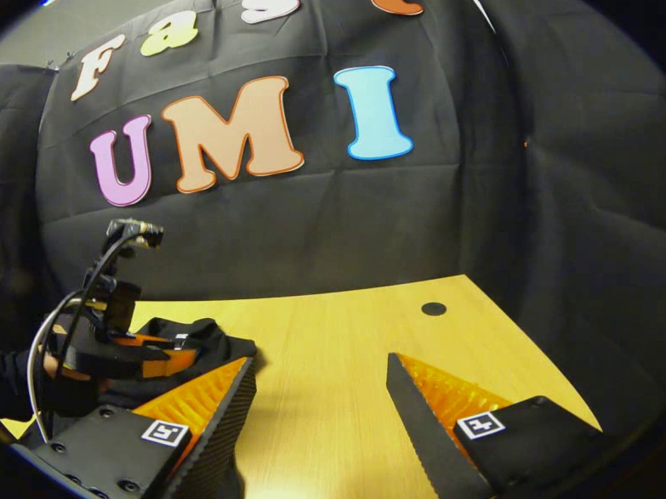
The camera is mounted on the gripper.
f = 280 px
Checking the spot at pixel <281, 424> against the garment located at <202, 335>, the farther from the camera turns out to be the garment located at <202, 335>.
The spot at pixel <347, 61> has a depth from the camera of 0.593 metres.
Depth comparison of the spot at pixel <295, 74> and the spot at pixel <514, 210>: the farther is the spot at pixel <514, 210>.
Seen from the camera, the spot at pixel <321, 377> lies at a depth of 0.392 metres.
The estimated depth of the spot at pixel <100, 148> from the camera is 0.634 metres.
